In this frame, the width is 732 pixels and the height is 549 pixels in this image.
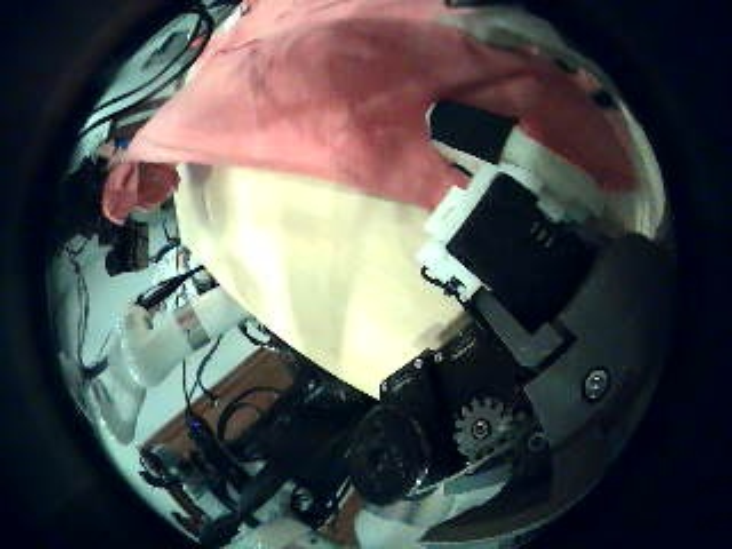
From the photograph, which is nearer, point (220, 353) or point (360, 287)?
point (360, 287)

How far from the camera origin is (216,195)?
0.167 m

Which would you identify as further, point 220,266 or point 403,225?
point 220,266

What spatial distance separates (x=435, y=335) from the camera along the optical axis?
96 mm

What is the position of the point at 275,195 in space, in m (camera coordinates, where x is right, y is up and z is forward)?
(-0.063, 0.056, 0.115)

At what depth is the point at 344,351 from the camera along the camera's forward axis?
151 millimetres

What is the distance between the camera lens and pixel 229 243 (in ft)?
0.618

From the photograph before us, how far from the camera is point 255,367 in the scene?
125.9 cm

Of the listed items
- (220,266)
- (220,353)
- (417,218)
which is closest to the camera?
(417,218)

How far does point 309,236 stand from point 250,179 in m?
0.083

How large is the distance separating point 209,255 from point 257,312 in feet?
0.561

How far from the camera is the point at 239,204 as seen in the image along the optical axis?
14.6cm

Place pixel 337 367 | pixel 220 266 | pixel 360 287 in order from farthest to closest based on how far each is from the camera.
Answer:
pixel 220 266
pixel 337 367
pixel 360 287

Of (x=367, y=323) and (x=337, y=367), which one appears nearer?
(x=367, y=323)

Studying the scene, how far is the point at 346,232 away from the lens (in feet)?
0.324

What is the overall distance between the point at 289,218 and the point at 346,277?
0.061 metres

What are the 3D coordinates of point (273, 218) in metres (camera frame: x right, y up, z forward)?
(-0.069, 0.041, 0.127)

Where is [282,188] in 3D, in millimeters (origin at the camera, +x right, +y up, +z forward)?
(-55, 58, 110)

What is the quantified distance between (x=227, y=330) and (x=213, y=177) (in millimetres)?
303

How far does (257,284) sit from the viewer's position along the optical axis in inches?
7.35

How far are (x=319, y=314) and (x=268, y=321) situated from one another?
11.7 cm

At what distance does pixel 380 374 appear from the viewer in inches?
5.46

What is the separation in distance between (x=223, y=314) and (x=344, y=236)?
341 millimetres
